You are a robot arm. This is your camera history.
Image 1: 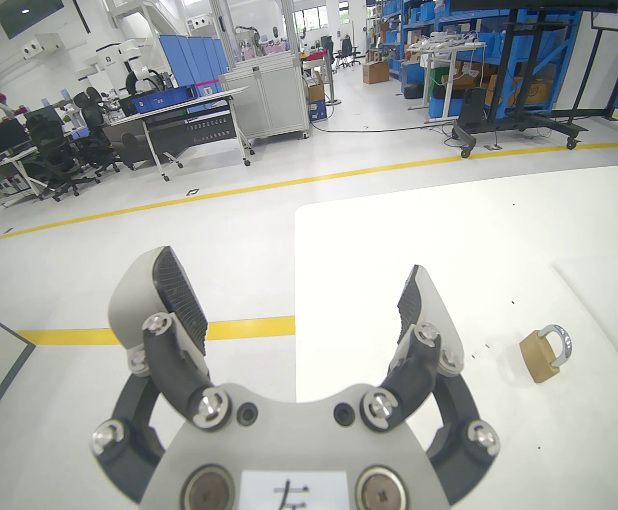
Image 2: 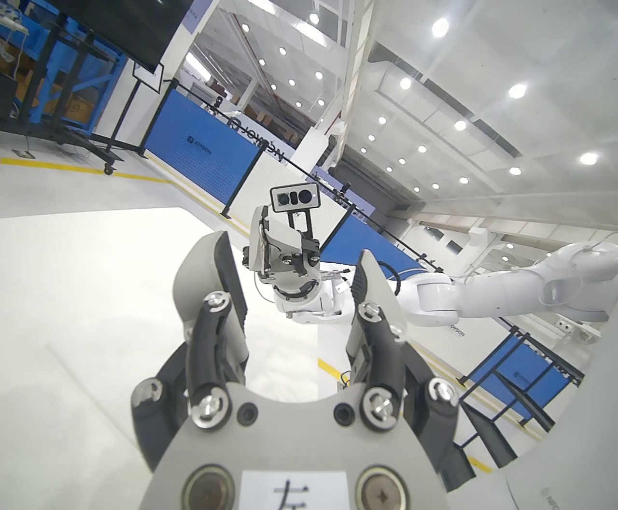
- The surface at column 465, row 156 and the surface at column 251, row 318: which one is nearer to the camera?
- The surface at column 251, row 318.
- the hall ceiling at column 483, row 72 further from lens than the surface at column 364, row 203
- No.
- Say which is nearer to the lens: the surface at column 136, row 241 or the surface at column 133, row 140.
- The surface at column 136, row 241.
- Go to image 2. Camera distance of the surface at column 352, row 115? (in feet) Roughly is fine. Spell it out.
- Seventeen feet.
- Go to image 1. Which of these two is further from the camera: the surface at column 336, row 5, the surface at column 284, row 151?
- The surface at column 336, row 5.
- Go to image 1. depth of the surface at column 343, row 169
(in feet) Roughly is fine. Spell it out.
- Seven feet.
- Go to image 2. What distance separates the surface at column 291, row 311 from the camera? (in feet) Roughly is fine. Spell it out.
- One foot.
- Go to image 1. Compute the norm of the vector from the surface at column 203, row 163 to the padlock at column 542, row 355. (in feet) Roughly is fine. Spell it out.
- Eleven feet.
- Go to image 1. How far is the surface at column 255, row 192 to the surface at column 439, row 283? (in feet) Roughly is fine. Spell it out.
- Seven feet.
